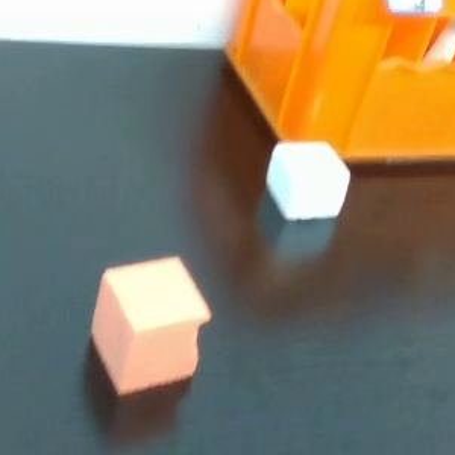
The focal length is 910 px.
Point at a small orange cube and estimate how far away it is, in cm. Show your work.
Location: (152, 311)
Opposite edges: (135, 263), (165, 383)
Span in pixels = sqrt((165 - 135)**2 + (383 - 263)**2) = 124 px
True span ~ 5.4 cm
Depth = focal length * true span / span in pixels = 910 * 5.4 / 124 = 39.6 cm
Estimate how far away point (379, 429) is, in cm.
41.4
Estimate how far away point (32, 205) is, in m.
0.492
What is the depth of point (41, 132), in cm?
55.1
